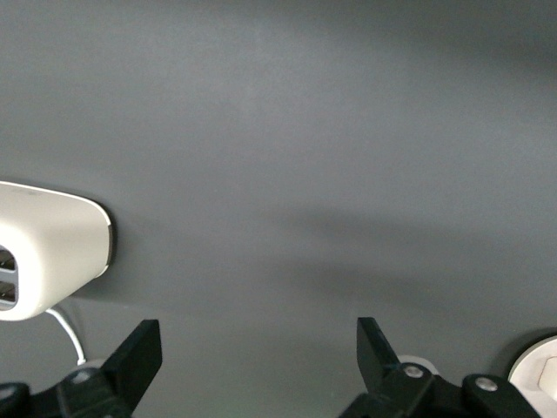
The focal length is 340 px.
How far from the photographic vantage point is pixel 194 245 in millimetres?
543

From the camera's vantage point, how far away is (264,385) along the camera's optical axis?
59.7cm

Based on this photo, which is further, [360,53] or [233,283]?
[233,283]

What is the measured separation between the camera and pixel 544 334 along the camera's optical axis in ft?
1.762

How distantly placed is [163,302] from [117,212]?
0.554 ft

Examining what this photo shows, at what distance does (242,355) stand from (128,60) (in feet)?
1.651

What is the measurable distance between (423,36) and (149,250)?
1.688 feet

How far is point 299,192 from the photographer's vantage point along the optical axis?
0.510m

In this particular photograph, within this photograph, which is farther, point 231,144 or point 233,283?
point 233,283

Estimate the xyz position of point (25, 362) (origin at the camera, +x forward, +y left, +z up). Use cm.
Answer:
(62.0, 47.3, -27.8)

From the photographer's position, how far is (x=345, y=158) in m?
0.494

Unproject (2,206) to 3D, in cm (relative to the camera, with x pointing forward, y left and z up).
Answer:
(42.8, 35.8, 0.8)

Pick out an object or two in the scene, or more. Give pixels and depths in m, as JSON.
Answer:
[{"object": "toaster", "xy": [47, 251], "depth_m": 0.401}]

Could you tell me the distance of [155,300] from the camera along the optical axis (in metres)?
0.572

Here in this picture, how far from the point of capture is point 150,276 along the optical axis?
0.562m

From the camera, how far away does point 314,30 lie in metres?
0.457

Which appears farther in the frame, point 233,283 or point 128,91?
point 233,283

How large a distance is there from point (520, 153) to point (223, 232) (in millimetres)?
451
